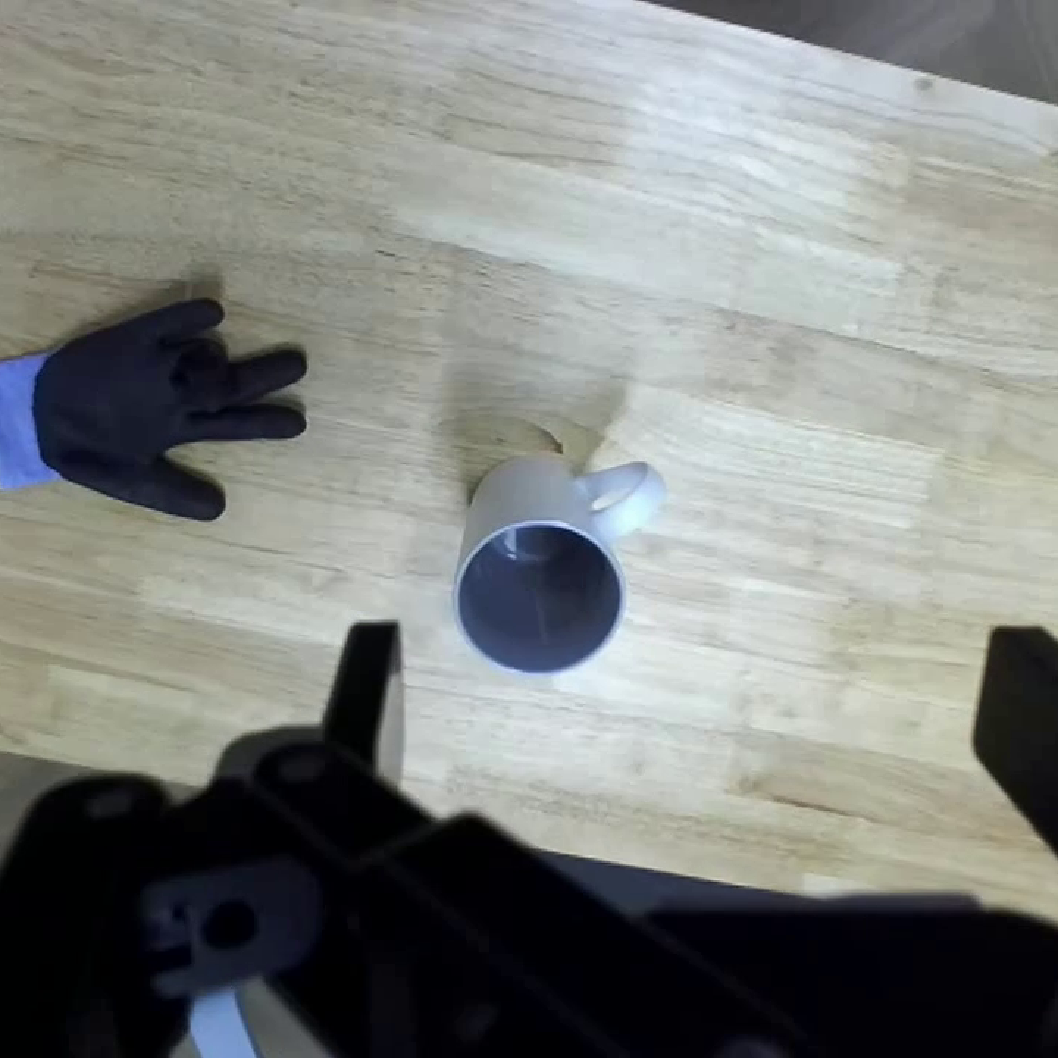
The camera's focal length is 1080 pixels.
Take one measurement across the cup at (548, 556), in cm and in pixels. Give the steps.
True span: about 8.4 cm
Endpoints: (464, 527), (623, 583)
Span in the image = sqrt((623 - 464)^2 + (583 - 527)^2) = 169 px
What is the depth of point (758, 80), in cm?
55.8
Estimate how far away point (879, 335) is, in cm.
60.6
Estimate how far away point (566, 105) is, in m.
0.562
